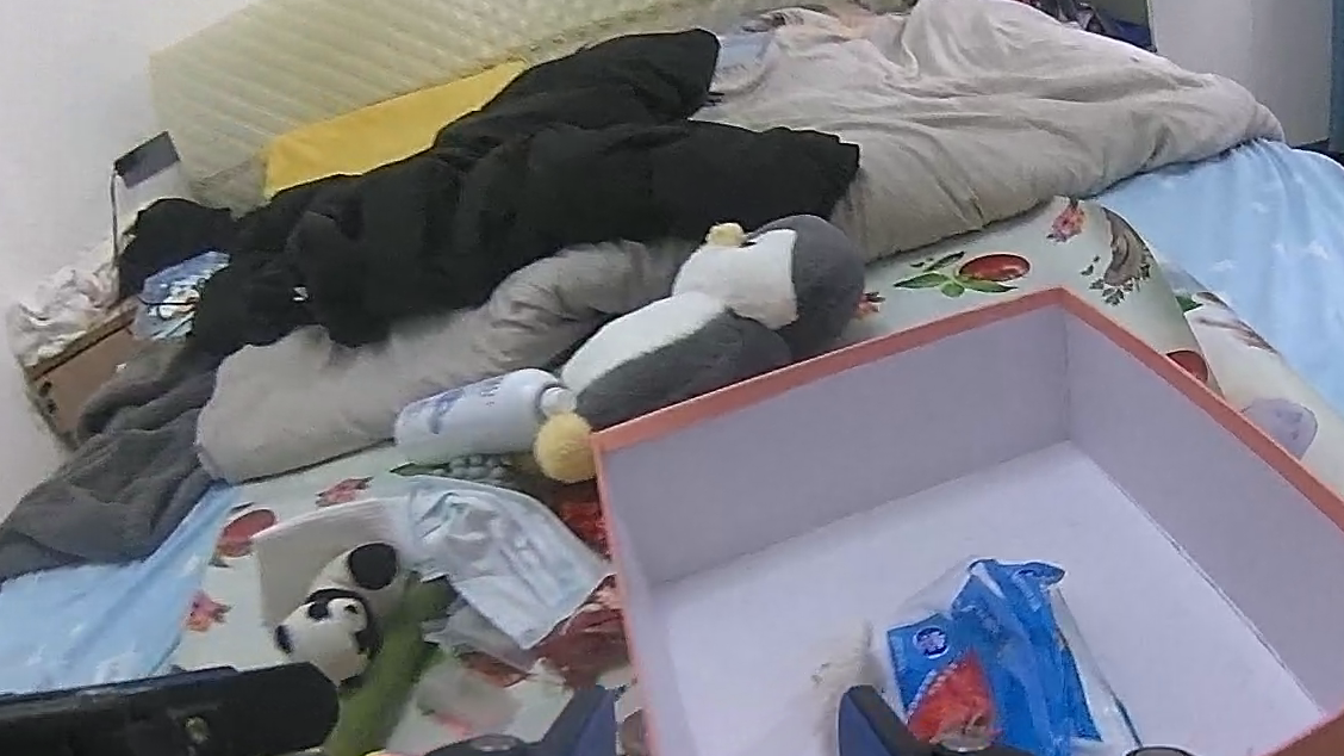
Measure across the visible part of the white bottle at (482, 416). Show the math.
Physical span ~ 5.6 cm
Opposite edges: (473, 384), (493, 453)
Apparent span = sqrt((493 - 473)**2 + (453 - 384)**2) = 72 px
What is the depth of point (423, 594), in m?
0.591
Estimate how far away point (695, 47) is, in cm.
107.3
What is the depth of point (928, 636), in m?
0.457
